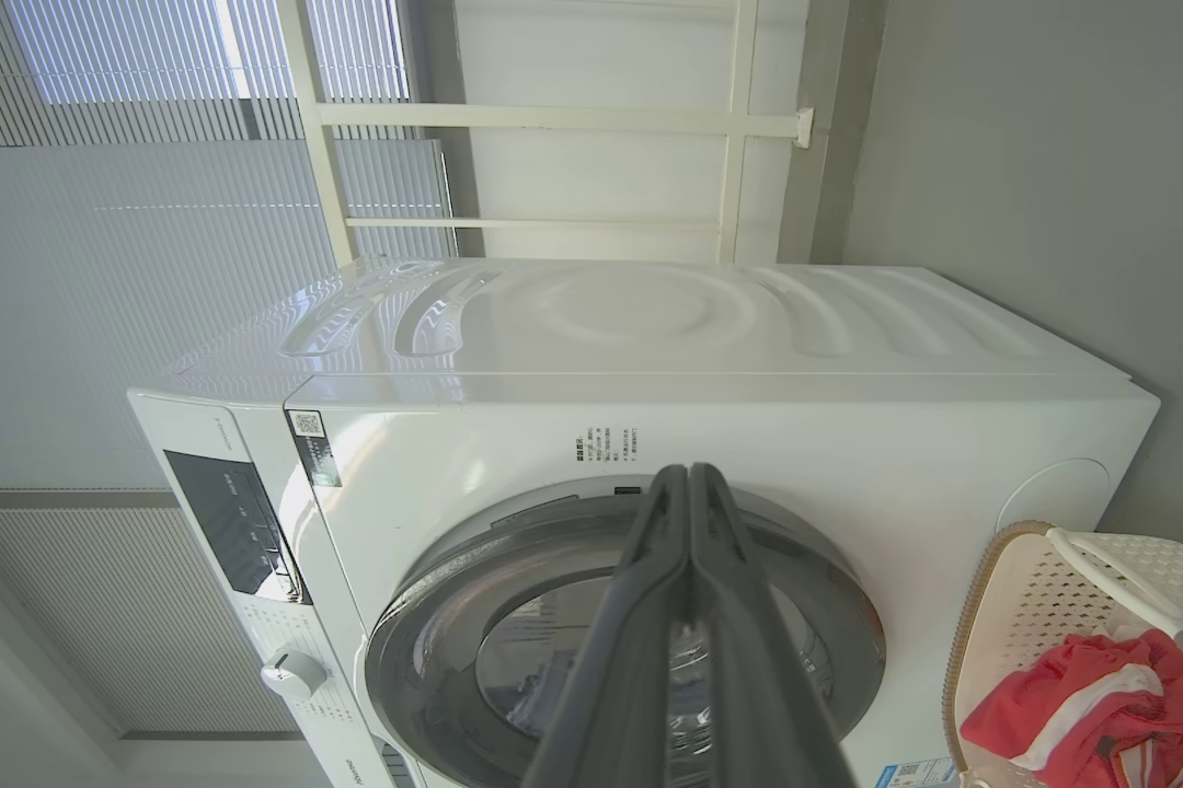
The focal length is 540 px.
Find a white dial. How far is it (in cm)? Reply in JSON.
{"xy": [290, 674], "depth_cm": 45.1}
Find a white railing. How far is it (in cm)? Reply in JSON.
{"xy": [733, 124], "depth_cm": 98.2}
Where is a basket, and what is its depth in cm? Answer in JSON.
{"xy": [1035, 567], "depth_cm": 46.3}
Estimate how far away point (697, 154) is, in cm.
105.4
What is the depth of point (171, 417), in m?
0.359
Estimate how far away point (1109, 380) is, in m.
0.430
